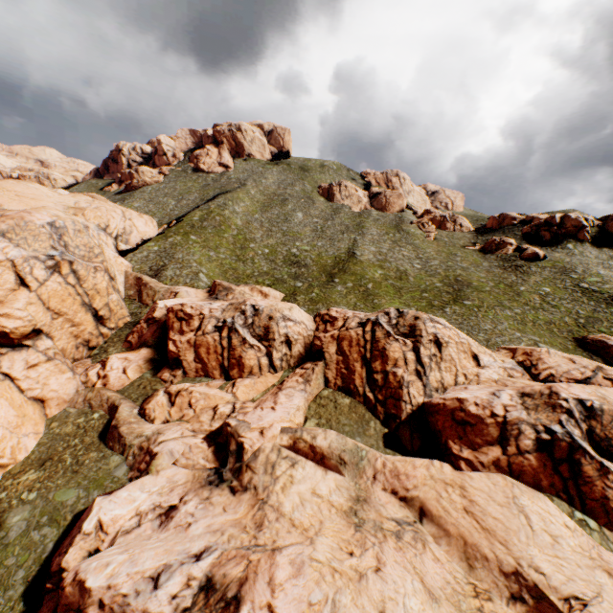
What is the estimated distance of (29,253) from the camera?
31078 mm

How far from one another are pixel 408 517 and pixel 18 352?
36.2 m

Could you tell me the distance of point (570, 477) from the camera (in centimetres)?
2073

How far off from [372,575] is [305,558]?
302 centimetres

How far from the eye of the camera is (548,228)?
62.2m

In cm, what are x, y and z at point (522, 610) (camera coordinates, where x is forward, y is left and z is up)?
(1502, -1058, -1490)

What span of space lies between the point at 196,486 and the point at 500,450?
71.6 feet

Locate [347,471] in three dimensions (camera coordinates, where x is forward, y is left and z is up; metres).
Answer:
(22.80, -3.03, -12.29)

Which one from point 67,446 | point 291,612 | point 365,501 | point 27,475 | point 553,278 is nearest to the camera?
point 291,612

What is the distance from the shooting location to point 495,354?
112 feet

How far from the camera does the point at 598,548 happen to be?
17672mm

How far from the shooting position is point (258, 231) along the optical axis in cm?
6888

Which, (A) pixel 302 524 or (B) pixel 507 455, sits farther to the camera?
(B) pixel 507 455

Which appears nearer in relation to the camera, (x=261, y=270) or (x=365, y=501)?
(x=365, y=501)

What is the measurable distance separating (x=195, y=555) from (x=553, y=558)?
18.8 meters

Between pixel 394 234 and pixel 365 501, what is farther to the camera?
pixel 394 234

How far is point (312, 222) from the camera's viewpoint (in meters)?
74.8

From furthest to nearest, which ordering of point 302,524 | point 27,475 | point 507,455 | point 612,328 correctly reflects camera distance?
point 612,328
point 27,475
point 507,455
point 302,524

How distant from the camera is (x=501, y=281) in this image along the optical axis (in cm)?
5334

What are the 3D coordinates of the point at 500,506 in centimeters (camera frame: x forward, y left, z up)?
(1909, -1208, -1244)

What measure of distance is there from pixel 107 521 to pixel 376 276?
47472 millimetres

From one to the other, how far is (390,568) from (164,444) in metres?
18.2

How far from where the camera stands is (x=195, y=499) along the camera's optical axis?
66.0 ft
